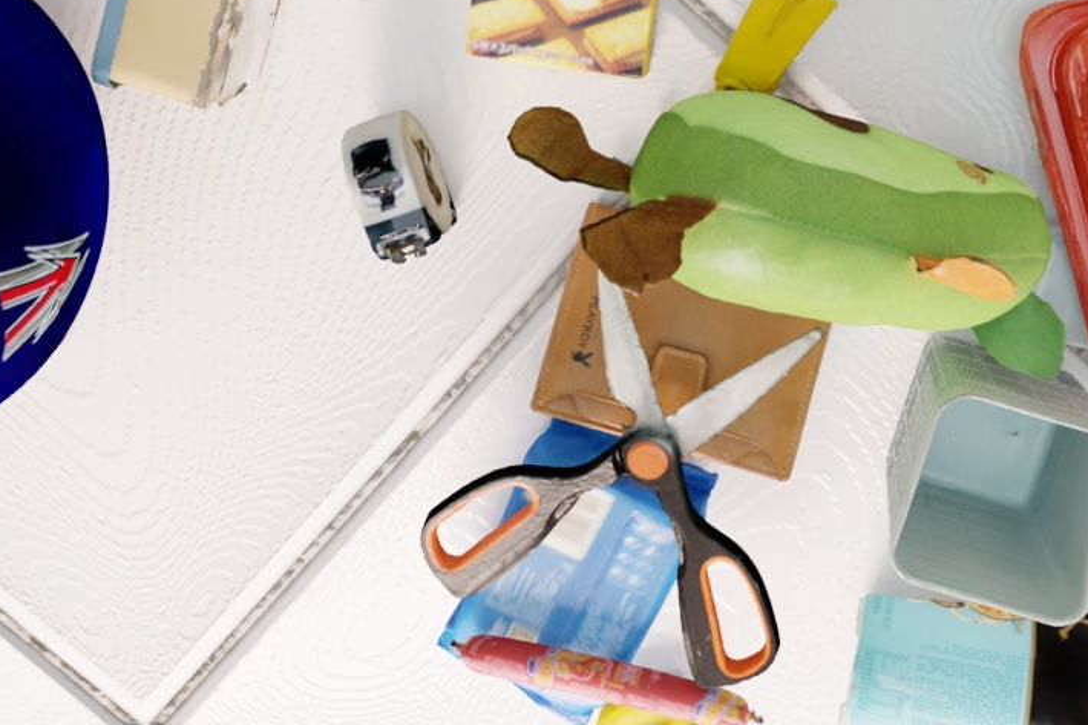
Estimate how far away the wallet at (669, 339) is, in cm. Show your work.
Endpoints: (553, 322), (812, 396)
Actual size: about 13.1 cm
Size in pixels = sqrt((812 - 553)^2 + (396 - 322)^2) = 269 px
Focal length: about 1410 px
Distance from the camera = focal length * actual size / size in pixels = 1410 * 13.1 / 269 = 68.7 cm
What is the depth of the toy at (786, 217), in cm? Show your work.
Endpoints: (508, 140), (1050, 259)
Actual size: about 23.2 cm
Size in pixels = sqrt((1050 - 508)^2 + (259 - 140)^2) = 555 px
Distance from the camera = focal length * actual size / size in pixels = 1410 * 23.2 / 555 = 58.9 cm
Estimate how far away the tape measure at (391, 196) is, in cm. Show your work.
Endpoints: (373, 118), (423, 254)
Actual size: about 6.9 cm
Size in pixels = sqrt((423 - 373)^2 + (254 - 118)^2) = 145 px
Distance from the camera = focal length * actual size / size in pixels = 1410 * 6.9 / 145 = 67.1 cm
